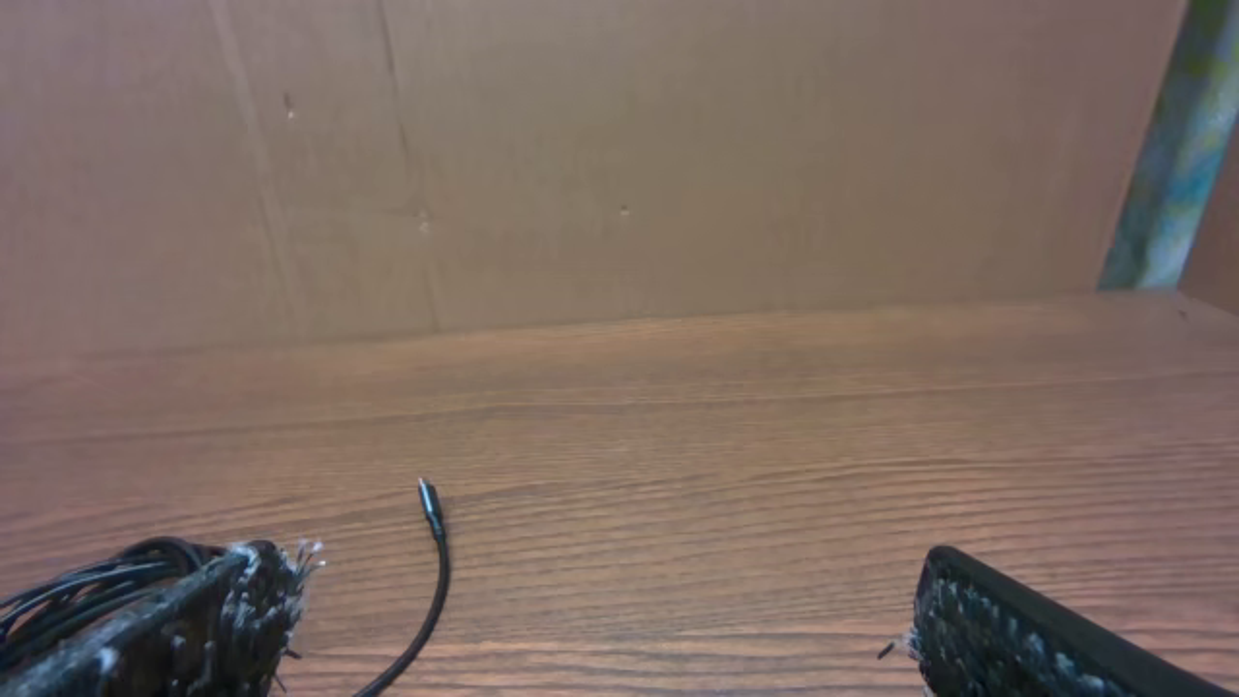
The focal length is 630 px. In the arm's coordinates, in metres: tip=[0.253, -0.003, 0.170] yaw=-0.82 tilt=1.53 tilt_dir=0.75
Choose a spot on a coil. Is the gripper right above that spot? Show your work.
Coil: pixel (88, 583)
Going straight down, the gripper lands: below the picture
Error right in the picture ~ -0.292 m
Error up in the picture ~ 0.167 m
Picture right, in the arm's axes = (cos(yaw), sin(yaw)) = (cos(-0.82), sin(-0.82)) = (0.682, -0.731)
Picture up, in the arm's axes = (-sin(yaw), cos(yaw)) = (0.731, 0.682)
Move = error right * picture right + error up * picture up = -0.292 * (0.682, -0.731) + 0.167 * (0.731, 0.682) = (-0.077, 0.327) m
Goal = tip + move = (0.253, -0.003) + (-0.077, 0.327) = (0.176, 0.324) m
Length of the move = sqrt((-0.077)**2 + 0.327**2) = 0.336 m
Lined up (within 0.02 m)? 0.336 >= 0.02, so no
